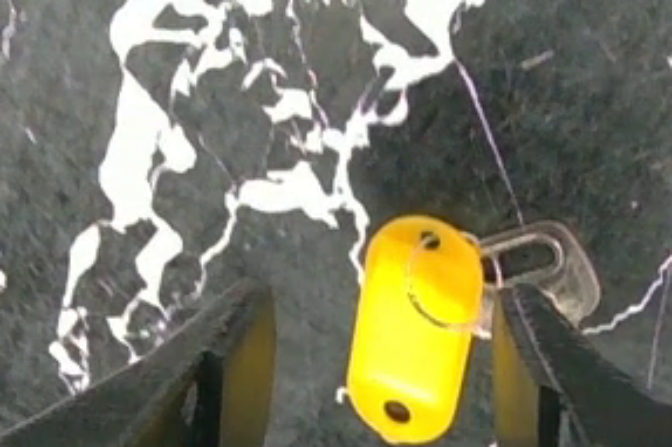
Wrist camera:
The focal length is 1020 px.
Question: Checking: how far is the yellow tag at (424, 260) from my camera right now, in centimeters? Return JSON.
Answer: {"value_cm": 17.7}

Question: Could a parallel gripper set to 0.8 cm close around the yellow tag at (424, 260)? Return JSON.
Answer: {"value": false}

